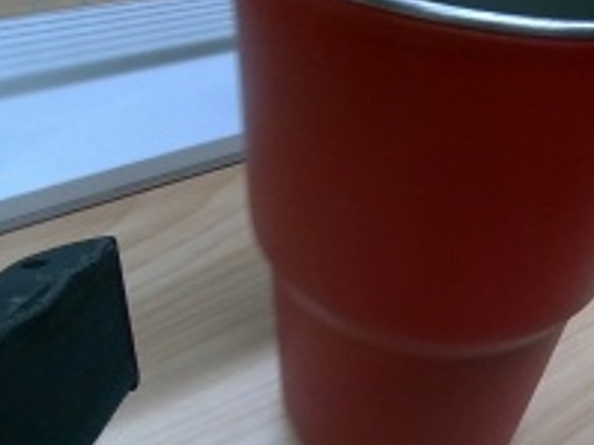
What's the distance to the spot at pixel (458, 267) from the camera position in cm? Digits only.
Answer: 11.8
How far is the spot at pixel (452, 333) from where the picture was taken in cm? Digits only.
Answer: 12.8
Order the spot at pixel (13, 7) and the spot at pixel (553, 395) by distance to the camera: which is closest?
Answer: spot at pixel (553, 395)
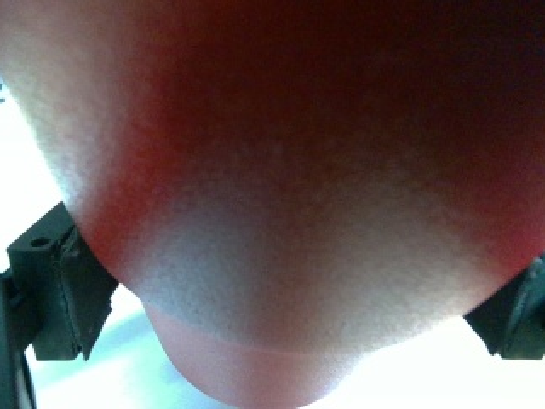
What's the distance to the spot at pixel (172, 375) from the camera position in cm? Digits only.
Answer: 13.7
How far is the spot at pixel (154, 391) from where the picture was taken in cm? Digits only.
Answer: 13.3
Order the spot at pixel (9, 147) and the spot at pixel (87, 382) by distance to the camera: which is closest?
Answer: spot at pixel (87, 382)
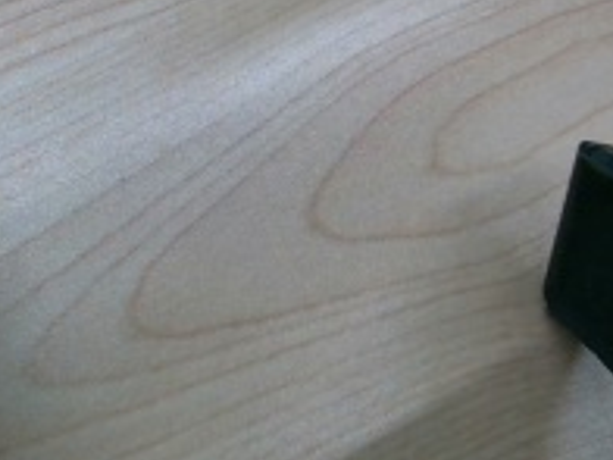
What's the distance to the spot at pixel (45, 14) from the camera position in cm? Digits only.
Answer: 12.1
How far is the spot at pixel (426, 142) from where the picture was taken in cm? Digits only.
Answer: 12.6
